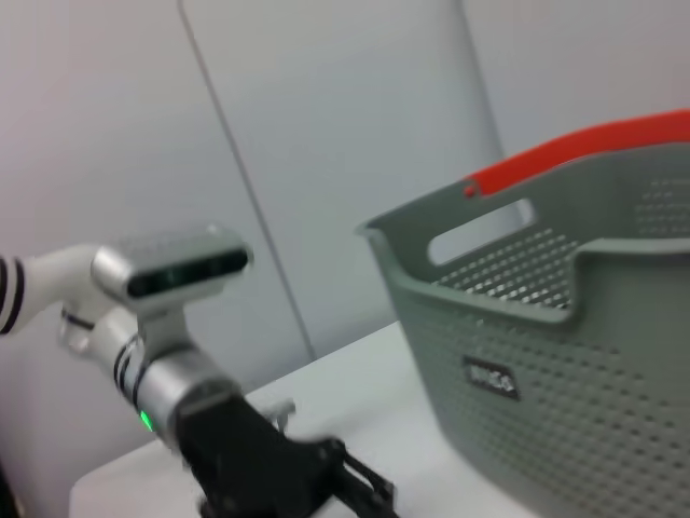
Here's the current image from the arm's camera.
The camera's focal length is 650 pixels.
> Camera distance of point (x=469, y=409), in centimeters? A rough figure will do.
46 cm
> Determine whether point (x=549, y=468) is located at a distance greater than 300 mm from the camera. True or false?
true
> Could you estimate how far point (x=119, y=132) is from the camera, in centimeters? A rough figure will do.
79 cm
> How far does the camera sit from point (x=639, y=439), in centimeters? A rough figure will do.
30 cm
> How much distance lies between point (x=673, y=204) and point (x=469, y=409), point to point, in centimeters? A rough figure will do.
26 cm
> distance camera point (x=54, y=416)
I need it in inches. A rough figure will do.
31 in
